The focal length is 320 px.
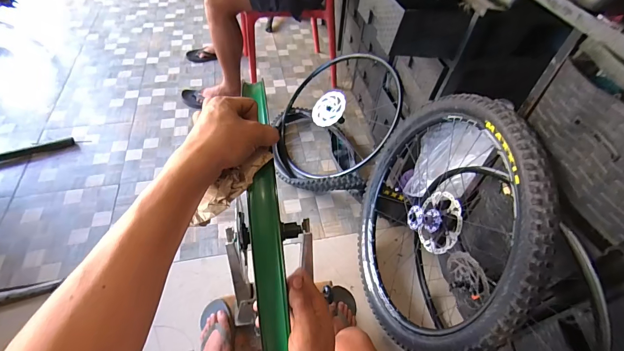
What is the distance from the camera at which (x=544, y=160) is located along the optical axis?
0.61 meters

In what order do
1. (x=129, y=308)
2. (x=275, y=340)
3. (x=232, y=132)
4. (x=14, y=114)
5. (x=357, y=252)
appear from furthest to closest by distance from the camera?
(x=14, y=114) > (x=357, y=252) > (x=275, y=340) > (x=232, y=132) > (x=129, y=308)

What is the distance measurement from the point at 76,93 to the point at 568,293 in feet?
7.21

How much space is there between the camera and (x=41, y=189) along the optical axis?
52.60 inches

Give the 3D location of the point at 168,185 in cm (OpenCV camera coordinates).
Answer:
(-12.4, 0.8, 28.0)

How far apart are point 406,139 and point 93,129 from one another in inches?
57.93

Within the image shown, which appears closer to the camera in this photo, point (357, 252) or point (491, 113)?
point (491, 113)

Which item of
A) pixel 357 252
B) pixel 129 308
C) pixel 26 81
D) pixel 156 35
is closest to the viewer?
pixel 129 308

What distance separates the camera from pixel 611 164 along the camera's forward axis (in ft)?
1.75

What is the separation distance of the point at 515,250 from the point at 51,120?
6.527 feet

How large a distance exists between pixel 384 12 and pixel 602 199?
688mm

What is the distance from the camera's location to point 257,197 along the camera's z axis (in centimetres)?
36.7

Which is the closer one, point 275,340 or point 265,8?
point 275,340

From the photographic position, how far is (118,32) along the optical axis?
2163 millimetres

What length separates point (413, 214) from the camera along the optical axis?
35.47 inches

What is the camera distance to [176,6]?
8.039 feet

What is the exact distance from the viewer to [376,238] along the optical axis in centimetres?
120.9

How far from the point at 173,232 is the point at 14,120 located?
190.0 centimetres

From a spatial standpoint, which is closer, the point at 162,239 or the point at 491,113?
the point at 162,239

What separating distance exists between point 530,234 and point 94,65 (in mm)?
2248

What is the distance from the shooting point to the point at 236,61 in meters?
1.54

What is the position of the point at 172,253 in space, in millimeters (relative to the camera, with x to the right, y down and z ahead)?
(-123, 69, 287)

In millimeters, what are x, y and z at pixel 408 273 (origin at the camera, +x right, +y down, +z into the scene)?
(331, 336, 1111)
